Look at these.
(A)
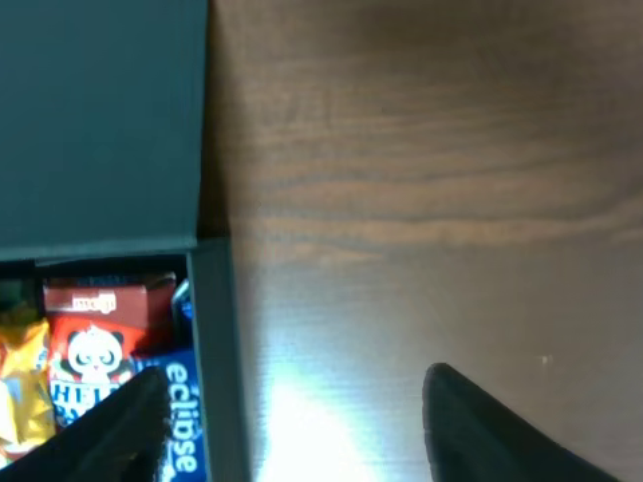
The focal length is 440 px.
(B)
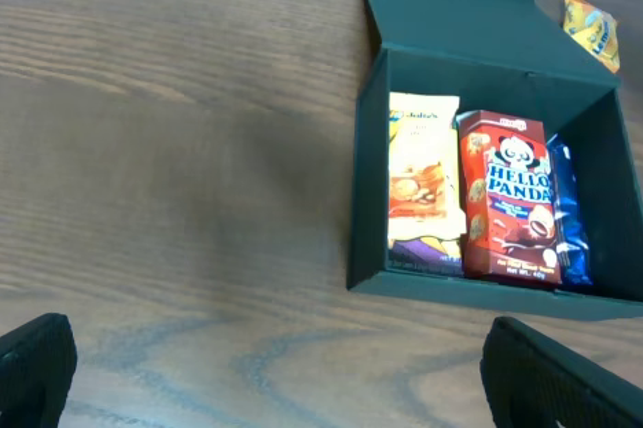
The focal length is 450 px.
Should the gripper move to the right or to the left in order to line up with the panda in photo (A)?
left

